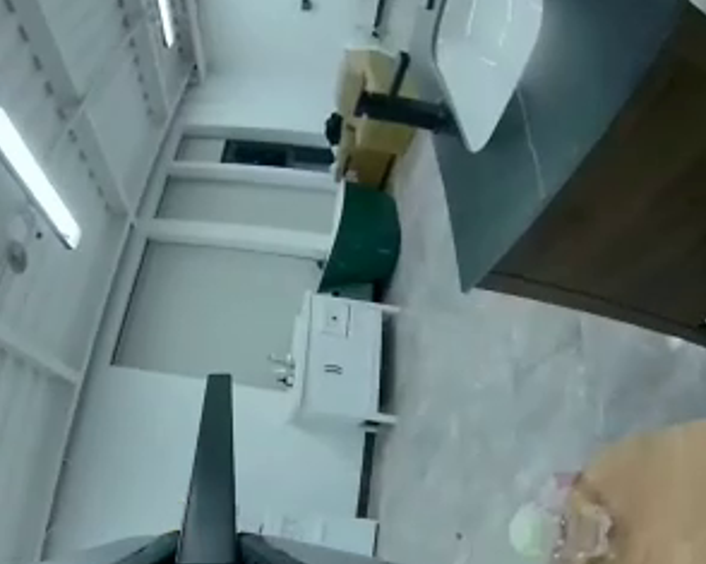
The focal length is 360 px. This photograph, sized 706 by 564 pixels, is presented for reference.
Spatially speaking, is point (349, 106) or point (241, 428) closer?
point (241, 428)

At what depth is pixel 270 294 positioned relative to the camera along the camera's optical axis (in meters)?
3.638

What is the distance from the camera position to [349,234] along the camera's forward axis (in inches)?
125.33

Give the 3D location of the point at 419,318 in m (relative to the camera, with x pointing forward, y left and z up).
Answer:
(2.718, -0.475, -0.249)

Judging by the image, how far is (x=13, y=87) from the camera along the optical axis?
1.620 meters

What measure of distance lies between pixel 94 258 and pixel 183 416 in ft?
5.980

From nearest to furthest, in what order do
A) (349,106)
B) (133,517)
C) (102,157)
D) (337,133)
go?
(133,517), (102,157), (349,106), (337,133)

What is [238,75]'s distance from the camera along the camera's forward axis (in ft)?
15.742

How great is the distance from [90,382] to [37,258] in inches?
50.58

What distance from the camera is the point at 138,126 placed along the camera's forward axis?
365.0 cm

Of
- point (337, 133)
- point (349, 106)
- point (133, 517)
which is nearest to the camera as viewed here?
point (133, 517)

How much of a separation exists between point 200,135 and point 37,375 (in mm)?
3694

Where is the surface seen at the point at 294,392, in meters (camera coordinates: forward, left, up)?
(2.651, 0.416, -0.829)

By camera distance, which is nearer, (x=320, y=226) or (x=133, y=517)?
(x=133, y=517)

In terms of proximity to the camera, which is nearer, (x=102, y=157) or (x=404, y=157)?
(x=102, y=157)

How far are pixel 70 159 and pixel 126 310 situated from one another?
1553 millimetres

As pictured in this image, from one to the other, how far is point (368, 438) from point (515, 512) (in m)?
1.849

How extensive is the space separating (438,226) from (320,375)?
4.431ft

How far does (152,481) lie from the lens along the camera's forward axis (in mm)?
2312

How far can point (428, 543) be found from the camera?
1724 millimetres

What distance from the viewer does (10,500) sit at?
152.8cm

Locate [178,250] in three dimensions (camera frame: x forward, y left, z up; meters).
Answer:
(3.675, 1.846, 0.403)

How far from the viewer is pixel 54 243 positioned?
88.86 inches
